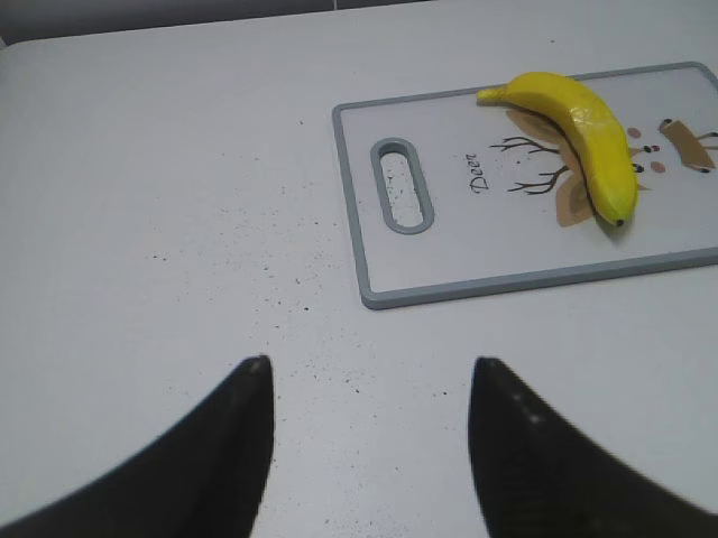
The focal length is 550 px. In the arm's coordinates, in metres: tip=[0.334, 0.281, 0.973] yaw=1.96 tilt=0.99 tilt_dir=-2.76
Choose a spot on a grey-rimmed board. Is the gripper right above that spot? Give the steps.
Grey-rimmed board: at (495, 238)
Where the gripper would land: below the picture
Error right in the picture ~ 0.100 m
Error up in the picture ~ 0.212 m
Picture right, in the arm's axes = (cos(yaw), sin(yaw)) = (cos(1.96), sin(1.96)) = (-0.379, 0.925)
Picture up, in the arm's axes = (-sin(yaw), cos(yaw)) = (-0.925, -0.379)
Move = error right * picture right + error up * picture up = 0.100 * (-0.379, 0.925) + 0.212 * (-0.925, -0.379) = (-0.234, 0.012) m
Goal = tip + move = (0.334, 0.281) + (-0.234, 0.012) = (0.100, 0.293) m
Distance to move = sqrt((-0.234)**2 + 0.012**2) = 0.234 m
Lined up (within 0.02 m)? 0.234 >= 0.02, so no
